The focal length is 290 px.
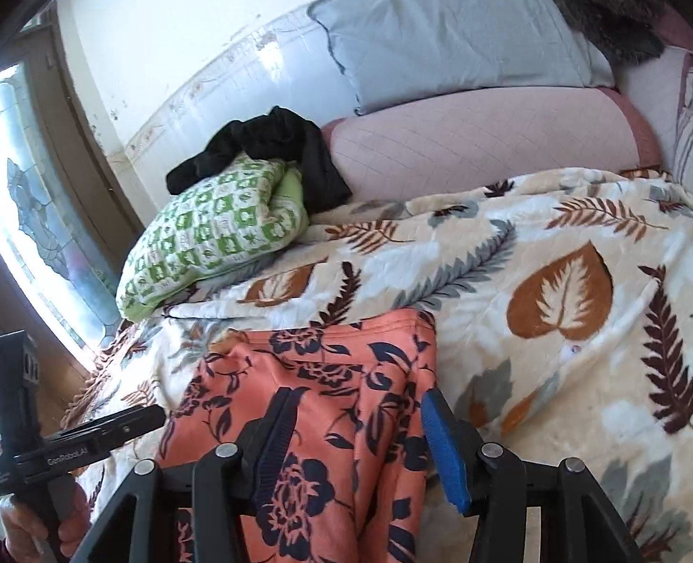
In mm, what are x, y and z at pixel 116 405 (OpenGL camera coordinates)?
(-424, -208, -377)

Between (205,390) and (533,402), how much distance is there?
0.29 metres

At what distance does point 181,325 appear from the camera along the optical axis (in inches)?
19.40

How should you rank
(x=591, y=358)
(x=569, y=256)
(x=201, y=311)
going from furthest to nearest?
(x=201, y=311)
(x=569, y=256)
(x=591, y=358)

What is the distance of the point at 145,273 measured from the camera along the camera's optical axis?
0.52m

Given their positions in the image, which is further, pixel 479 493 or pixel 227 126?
pixel 227 126

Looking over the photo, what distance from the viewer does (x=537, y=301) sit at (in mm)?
255

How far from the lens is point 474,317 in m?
0.27

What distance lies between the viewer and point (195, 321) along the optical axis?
0.49 metres

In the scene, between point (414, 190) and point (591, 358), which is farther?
point (414, 190)

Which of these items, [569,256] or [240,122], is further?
[240,122]

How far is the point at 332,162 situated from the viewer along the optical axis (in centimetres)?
54.5

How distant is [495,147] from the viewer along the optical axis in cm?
43.2

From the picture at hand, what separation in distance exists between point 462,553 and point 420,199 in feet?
1.66

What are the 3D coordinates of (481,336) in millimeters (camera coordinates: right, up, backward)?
(127, -50, -253)

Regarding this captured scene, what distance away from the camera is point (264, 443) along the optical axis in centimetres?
7.6

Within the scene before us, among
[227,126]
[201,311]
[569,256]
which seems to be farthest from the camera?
[227,126]

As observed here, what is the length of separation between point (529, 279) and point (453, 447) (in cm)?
27.4

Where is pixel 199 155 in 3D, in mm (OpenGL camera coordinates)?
(-333, 297, -569)

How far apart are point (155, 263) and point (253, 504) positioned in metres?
0.60

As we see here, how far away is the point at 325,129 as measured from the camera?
620 millimetres

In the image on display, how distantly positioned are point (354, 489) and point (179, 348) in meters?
0.42

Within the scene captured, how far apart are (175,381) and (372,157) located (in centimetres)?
50.8
